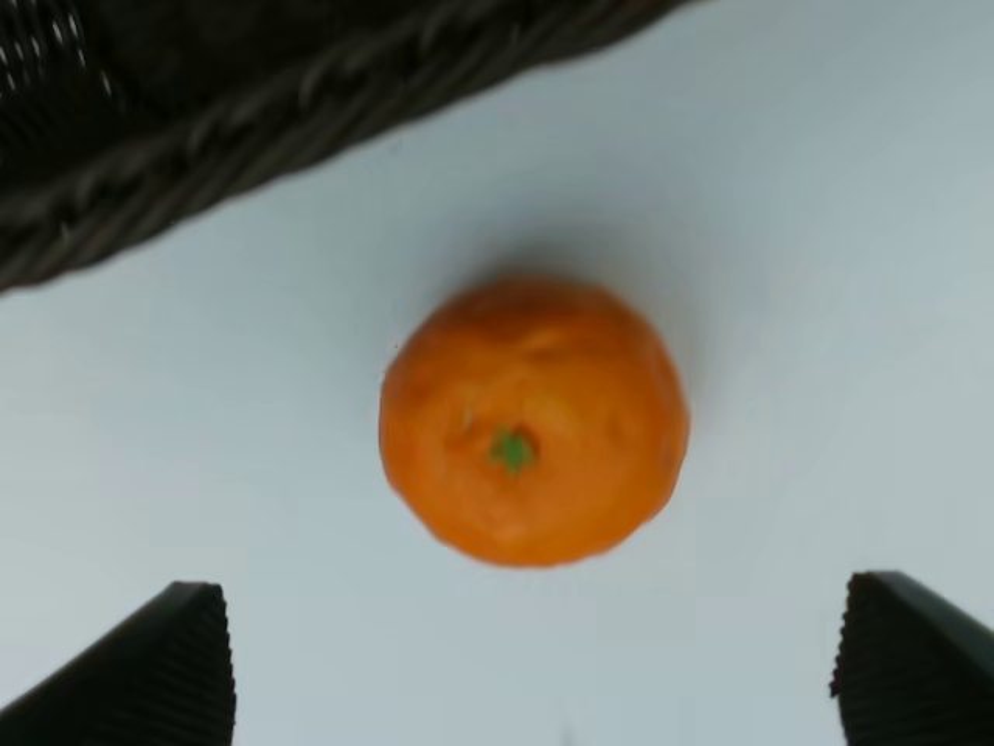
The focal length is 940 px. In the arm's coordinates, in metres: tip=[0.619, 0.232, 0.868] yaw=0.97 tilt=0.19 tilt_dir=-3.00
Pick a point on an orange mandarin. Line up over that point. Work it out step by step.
Orange mandarin: at (531, 420)
Where the gripper would land: (567, 422)
Offset right in the image: about -0.008 m
Offset up in the image: about 0.001 m
Image right, in the arm's axes = (cos(yaw), sin(yaw)) = (cos(0.97), sin(0.97)) = (0.565, 0.825)
Image up, in the arm's axes = (-sin(yaw), cos(yaw)) = (-0.825, 0.565)
Move = offset right * image right + offset up * image up = -0.008 * (0.565, 0.825) + 0.001 * (-0.825, 0.565) = (-0.005, -0.006) m
Target = tip + move = (0.619, 0.232) + (-0.005, -0.006) = (0.614, 0.226) m
Distance to move = sqrt((-0.005)^2 + (-0.006)^2) = 0.008 m
Already lined up (within 0.02 m)? 0.008 < 0.02, so yes
